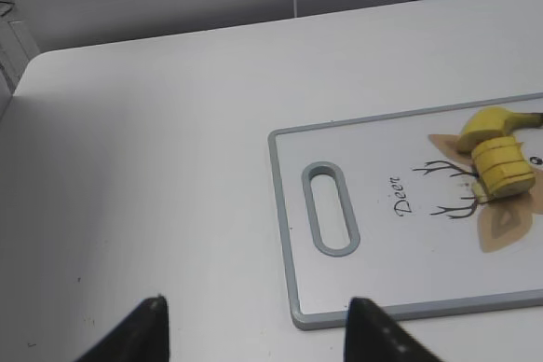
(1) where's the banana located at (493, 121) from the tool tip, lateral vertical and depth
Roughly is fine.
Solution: 218 millimeters to the right, 1 millimeter up and 320 millimeters forward
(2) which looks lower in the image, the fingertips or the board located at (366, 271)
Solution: the fingertips
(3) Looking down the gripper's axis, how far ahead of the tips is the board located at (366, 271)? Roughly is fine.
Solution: 228 millimeters
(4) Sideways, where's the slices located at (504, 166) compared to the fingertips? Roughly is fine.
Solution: 210 millimeters to the right
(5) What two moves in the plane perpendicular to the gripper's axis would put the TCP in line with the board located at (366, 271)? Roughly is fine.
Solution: 92 millimeters to the right / 102 millimeters down
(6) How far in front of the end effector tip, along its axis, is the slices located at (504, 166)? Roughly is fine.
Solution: 273 millimeters
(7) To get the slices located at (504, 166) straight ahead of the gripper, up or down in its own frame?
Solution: down
